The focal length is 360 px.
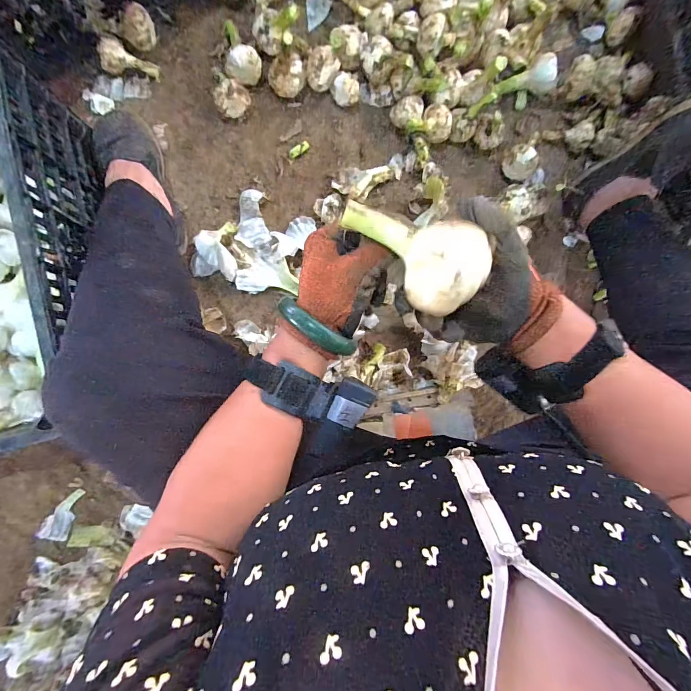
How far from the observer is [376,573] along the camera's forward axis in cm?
16.4

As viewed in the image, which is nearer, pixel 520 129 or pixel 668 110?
pixel 668 110

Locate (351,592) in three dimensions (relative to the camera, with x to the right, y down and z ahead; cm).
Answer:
(0.3, 11.0, 15.8)

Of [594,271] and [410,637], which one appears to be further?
[594,271]

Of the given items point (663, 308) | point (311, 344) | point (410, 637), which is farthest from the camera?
point (663, 308)

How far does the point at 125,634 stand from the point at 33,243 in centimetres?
38.0

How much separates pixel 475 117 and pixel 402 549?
62.4 centimetres

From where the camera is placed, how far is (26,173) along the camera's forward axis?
0.38 m

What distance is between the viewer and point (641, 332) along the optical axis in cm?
60.9

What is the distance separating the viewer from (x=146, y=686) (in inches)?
5.98

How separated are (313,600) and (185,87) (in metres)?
0.70

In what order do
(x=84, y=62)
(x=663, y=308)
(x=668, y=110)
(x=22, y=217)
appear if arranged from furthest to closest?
(x=663, y=308) > (x=84, y=62) > (x=668, y=110) > (x=22, y=217)

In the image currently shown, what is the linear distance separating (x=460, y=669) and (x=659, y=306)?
2.279ft

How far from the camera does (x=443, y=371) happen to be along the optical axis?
1.982 feet

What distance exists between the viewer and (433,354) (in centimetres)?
61.0

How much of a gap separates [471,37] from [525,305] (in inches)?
19.86

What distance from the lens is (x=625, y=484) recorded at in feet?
0.70

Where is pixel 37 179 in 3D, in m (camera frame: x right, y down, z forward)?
(-0.346, -0.187, 0.399)

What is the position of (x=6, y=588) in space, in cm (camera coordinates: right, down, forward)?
(-55.8, 40.0, 58.5)

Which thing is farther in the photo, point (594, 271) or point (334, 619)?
point (594, 271)

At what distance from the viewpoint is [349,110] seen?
58.1cm

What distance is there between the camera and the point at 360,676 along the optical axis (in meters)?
0.13

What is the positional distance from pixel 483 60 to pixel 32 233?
663 millimetres
